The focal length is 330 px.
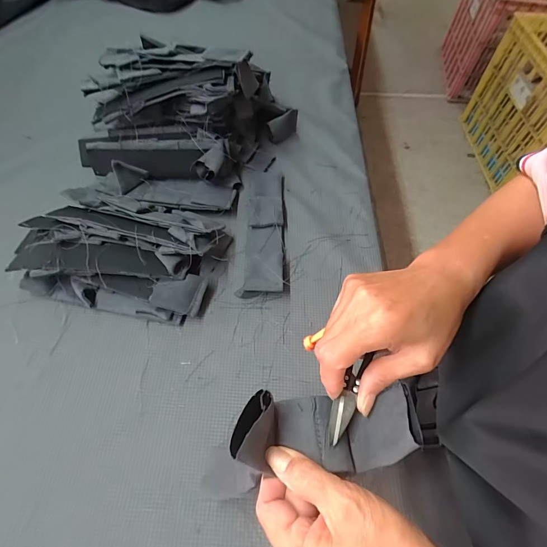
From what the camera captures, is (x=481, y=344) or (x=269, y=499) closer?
(x=269, y=499)

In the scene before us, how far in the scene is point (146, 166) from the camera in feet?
1.599

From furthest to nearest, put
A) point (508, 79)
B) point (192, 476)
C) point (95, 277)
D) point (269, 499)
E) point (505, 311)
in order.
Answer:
point (508, 79) → point (95, 277) → point (192, 476) → point (505, 311) → point (269, 499)

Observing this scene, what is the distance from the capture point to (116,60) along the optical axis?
467 millimetres

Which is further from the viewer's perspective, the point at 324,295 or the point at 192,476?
the point at 324,295

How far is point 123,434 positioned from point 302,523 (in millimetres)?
204

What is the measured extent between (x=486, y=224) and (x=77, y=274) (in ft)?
1.346

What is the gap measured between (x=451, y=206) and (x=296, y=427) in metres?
1.597

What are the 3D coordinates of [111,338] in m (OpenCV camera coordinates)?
(-0.177, 0.071, 0.360)

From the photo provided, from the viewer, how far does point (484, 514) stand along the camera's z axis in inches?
8.45

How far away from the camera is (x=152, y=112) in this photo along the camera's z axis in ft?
1.545

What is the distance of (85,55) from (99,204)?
549mm

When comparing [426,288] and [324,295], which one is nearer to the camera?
[426,288]

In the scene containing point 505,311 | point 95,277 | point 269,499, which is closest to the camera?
point 269,499

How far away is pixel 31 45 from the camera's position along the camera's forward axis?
70.6cm

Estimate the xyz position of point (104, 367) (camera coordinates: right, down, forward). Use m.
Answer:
(-0.176, 0.098, 0.344)

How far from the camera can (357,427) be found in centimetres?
22.3

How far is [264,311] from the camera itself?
38.4cm

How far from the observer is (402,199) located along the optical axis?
156.1cm

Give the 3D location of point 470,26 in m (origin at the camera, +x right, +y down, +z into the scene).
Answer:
(0.981, -1.232, 1.649)

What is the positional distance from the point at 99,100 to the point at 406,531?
602 mm

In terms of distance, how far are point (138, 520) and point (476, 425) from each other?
27.8 cm

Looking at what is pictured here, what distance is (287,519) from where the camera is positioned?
0.186 meters
